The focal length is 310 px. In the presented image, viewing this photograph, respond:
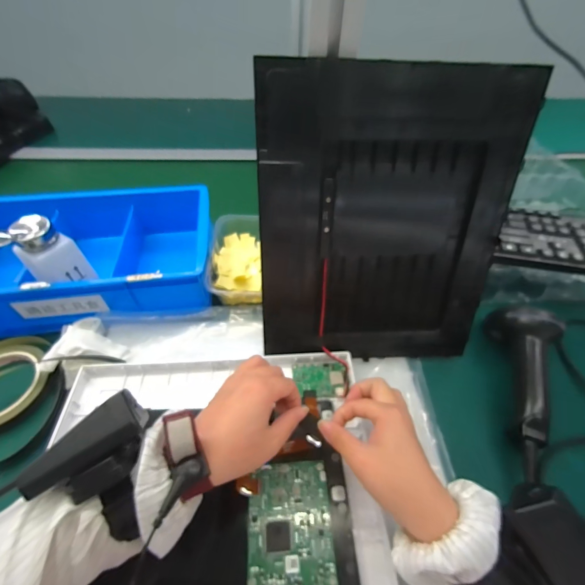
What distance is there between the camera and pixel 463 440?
1.131 ft

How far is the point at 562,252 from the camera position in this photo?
40.6 cm

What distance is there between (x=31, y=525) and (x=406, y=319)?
1.146 feet

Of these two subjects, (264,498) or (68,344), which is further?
(68,344)

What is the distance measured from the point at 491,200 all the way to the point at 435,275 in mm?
88

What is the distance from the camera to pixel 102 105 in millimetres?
919

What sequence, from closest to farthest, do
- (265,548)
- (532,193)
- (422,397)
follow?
(265,548) → (422,397) → (532,193)

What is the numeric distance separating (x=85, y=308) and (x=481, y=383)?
0.49 metres

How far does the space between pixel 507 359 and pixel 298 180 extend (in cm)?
32.6

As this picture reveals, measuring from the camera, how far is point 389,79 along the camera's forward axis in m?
0.25

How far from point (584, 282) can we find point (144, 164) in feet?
3.45

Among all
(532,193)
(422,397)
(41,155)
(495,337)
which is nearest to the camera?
(422,397)

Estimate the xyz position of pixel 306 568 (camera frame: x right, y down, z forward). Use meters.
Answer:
(0.011, 0.218, 0.246)

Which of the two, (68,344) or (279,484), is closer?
(279,484)

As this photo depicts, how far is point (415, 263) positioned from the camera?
0.33 meters

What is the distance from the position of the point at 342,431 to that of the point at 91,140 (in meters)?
1.07

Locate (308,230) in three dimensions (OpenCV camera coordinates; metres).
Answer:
(0.015, -0.059, 0.296)

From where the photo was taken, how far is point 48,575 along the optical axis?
0.18 metres

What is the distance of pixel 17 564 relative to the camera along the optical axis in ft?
0.57

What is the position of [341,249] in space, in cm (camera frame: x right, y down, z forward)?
(4.9, -4.3, 31.1)

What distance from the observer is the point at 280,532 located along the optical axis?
262mm

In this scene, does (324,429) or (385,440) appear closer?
(385,440)

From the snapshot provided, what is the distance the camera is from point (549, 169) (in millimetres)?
631
